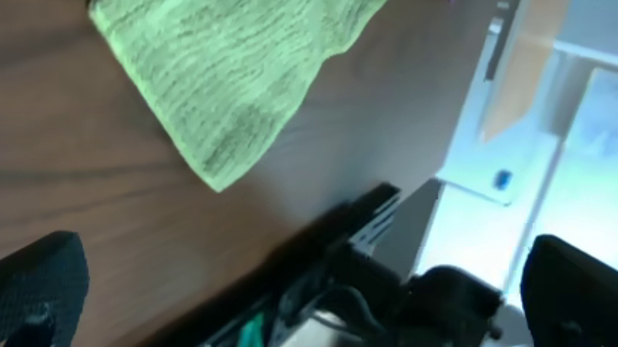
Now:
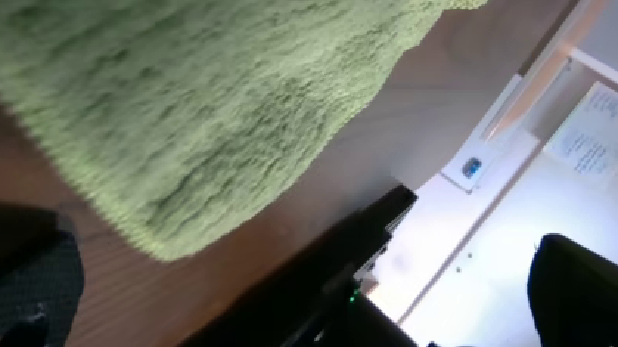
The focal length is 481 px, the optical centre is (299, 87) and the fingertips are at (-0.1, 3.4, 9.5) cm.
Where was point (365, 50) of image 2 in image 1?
[281, 87]
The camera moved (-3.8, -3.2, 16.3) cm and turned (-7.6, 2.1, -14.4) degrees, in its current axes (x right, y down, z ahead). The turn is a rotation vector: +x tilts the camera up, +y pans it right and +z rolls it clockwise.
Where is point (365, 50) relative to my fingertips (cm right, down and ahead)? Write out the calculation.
In image 1: (281, 87)
Lens distortion: small
Corrected for the turn = (281, 87) rotated by (7.6, -2.1, 14.4) degrees = (272, 17)
Parallax in x = 272 - 365 = -93 px
Pixels from centre = 272 - 299 = -27 px
Depth = (focal length * move right - pixels from centre * move ahead) / parallax = (481 * (-3.8) - (-27) * 16.3) / (-93) = (-1827.8 - (-440.1)) / (-93) = -1387.7 / (-93) = 14.9 cm
Right of the camera = (x - centre x) * depth / focal length = (365 - 299) * 14.9 / 481 = 2.0 cm
Down from the camera = (y - centre y) * depth / focal length = (50 - 87) * 14.9 / 481 = -1.1 cm
Offset = (right, down, depth) - fingertips = (2.0, -1.1, 14.9) - (-0.1, 3.4, 9.5) = (2.1, -4.5, 5.4) cm
Between the fingers? no
